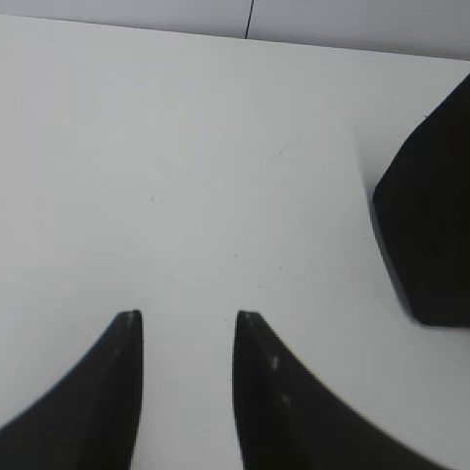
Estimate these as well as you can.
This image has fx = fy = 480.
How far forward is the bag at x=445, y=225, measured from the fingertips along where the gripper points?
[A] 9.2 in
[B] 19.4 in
[A]

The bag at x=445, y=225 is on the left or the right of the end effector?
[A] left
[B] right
[B]

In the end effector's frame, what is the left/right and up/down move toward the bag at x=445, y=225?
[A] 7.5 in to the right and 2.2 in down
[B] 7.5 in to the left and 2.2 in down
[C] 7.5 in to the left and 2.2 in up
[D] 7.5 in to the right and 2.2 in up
[A]

